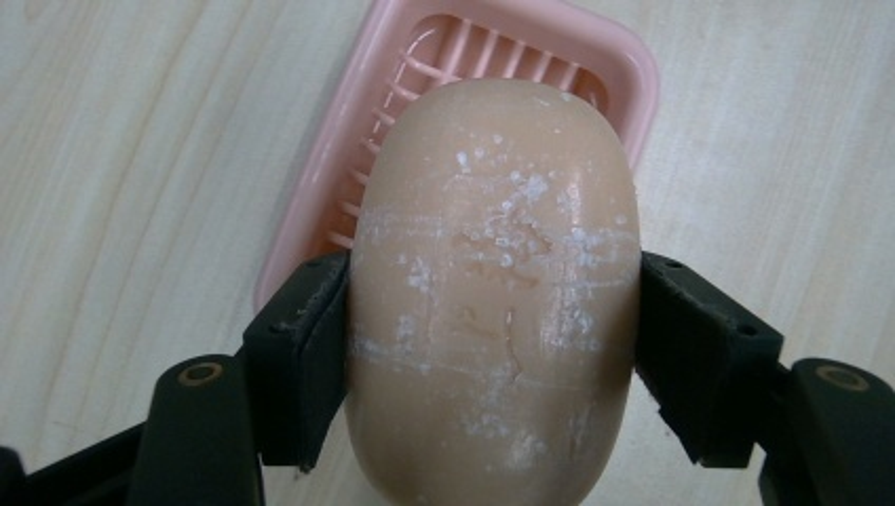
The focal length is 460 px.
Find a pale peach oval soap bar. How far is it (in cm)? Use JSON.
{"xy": [494, 258], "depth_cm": 7.5}
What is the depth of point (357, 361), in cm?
8.1
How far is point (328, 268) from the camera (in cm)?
8.6
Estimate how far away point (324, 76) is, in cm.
15.8
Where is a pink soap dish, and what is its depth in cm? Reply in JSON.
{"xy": [433, 43], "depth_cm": 14.3}
